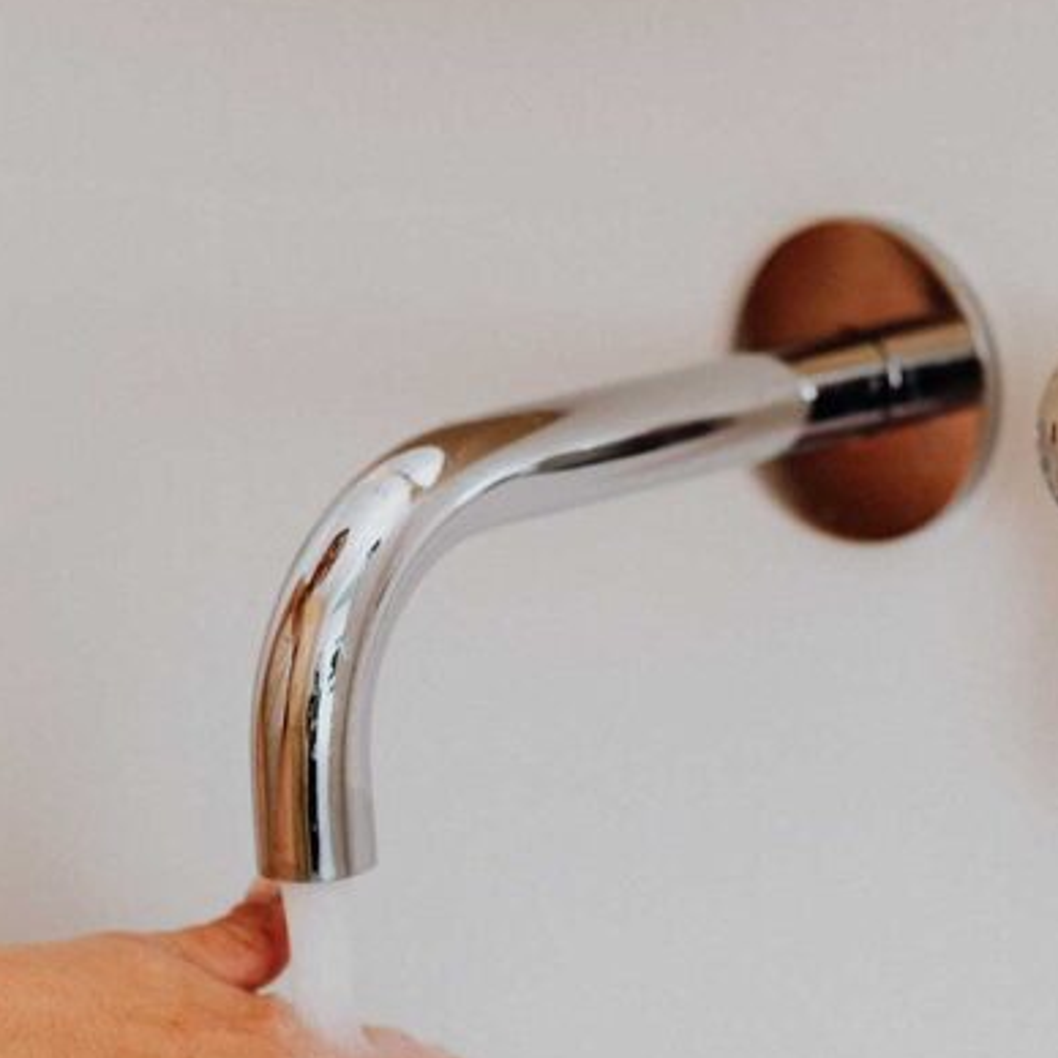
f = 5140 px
Q1. Camera distance of the wall-mounted faucet located at column 522, row 486? Measure in m. Tell me briefly.
A1. Close to 1.039 m.

